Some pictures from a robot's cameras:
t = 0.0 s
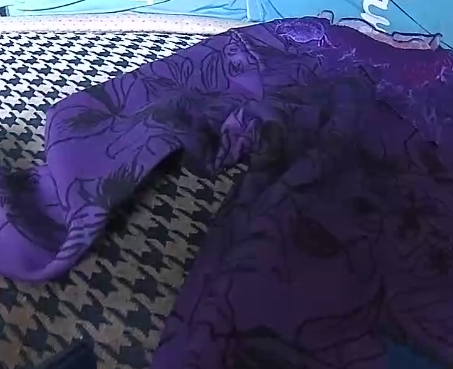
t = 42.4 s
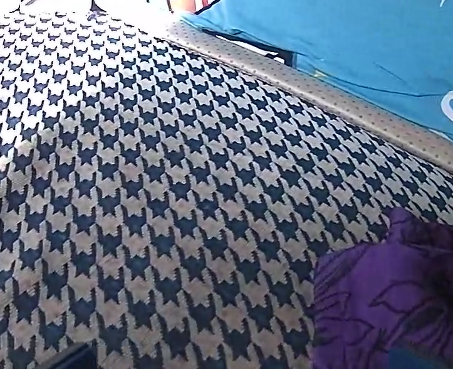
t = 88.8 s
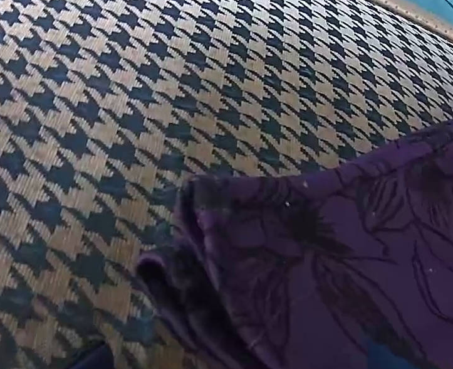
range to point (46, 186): 210 millimetres
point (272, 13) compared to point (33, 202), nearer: Point (33, 202)
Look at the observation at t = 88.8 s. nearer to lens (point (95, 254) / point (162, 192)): Point (95, 254)
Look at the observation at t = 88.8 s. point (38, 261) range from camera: 183 millimetres
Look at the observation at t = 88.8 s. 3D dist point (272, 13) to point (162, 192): 212 millimetres
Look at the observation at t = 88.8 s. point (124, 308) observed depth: 180 millimetres
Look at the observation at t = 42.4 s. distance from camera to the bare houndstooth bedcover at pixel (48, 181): 305 millimetres
